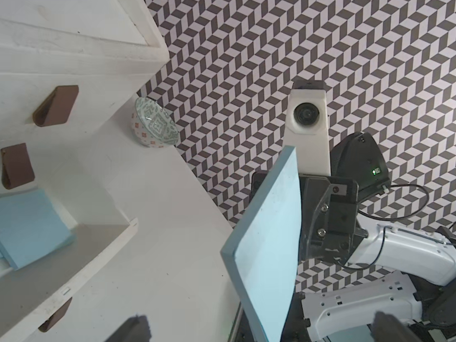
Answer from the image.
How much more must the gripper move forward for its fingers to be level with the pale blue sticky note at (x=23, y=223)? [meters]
0.200 meters ahead.

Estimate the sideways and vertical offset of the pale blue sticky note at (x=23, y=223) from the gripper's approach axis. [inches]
In the gripper's own frame, pointing the fingers straight at the pale blue sticky note at (x=23, y=223) calls for a shift of 10.5 inches left and 4.7 inches down.

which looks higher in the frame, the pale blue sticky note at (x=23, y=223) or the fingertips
The pale blue sticky note at (x=23, y=223) is higher in the frame.

